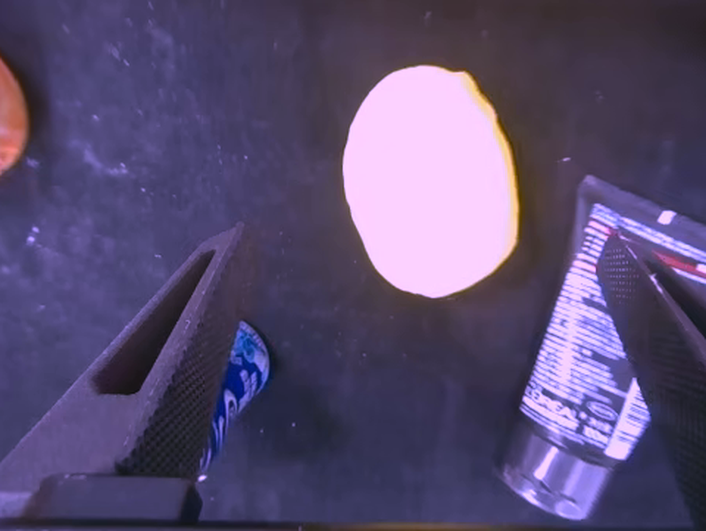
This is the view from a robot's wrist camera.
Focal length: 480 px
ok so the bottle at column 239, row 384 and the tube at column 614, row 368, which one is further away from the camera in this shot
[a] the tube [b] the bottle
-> b
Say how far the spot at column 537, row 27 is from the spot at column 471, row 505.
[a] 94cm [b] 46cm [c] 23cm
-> c
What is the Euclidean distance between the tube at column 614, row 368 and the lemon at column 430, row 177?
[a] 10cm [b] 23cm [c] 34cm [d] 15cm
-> a
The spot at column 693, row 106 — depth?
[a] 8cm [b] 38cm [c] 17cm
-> c
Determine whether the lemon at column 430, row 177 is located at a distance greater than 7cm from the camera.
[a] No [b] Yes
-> b
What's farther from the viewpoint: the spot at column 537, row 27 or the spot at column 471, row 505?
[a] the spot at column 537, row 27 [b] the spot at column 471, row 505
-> b
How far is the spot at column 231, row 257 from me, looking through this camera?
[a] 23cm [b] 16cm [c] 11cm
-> c
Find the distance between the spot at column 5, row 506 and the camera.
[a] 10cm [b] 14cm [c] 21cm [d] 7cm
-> d
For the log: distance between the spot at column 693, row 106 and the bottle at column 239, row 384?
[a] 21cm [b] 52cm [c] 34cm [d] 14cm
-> a
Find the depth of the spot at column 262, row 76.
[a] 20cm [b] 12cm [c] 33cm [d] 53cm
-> a
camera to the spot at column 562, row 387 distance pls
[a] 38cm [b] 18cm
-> b
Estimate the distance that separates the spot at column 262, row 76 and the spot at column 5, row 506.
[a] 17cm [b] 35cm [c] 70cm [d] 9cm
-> a
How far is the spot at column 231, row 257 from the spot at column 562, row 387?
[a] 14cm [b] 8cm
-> a
